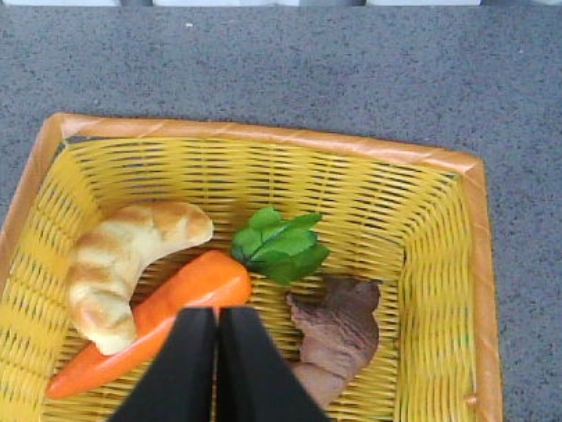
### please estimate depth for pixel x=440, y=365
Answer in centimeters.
About 41.2 centimeters.

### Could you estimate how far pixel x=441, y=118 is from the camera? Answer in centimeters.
About 53.5 centimeters.

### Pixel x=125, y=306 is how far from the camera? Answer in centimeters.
About 39.3 centimeters.

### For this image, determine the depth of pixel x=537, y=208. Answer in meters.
About 0.506 meters.

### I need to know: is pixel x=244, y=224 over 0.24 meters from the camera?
Yes.

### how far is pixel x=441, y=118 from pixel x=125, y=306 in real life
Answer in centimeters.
About 28.5 centimeters.

